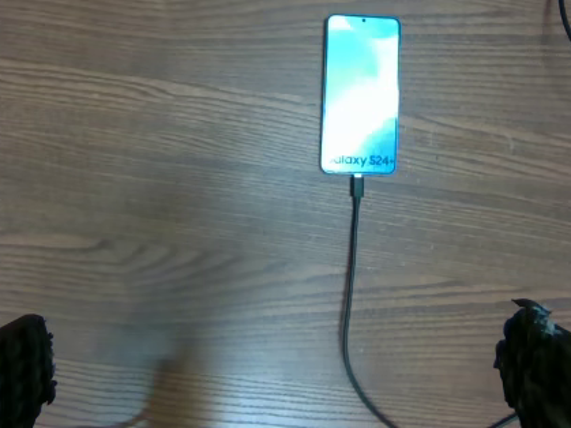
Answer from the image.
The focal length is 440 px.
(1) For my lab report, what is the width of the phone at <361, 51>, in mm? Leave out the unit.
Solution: 75
